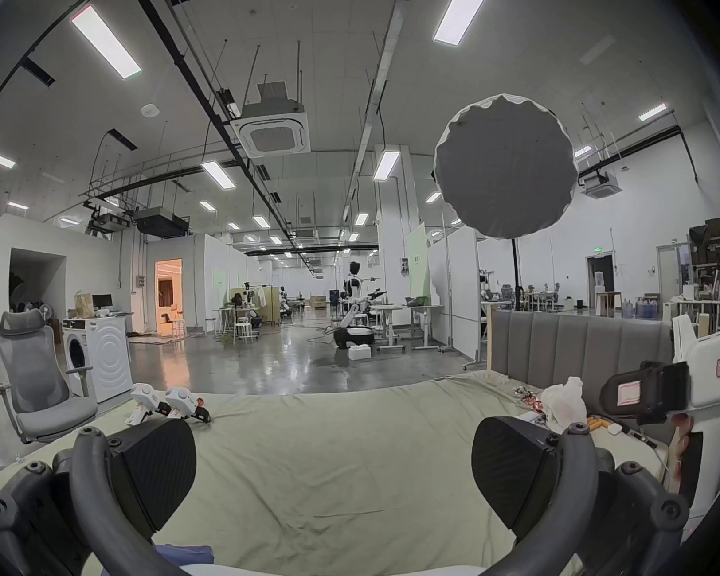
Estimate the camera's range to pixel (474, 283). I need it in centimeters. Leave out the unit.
292

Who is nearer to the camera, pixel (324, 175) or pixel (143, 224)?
pixel (143, 224)

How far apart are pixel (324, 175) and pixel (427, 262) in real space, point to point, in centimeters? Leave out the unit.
500

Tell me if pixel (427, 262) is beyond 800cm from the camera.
No.

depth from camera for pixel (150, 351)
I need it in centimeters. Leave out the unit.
385

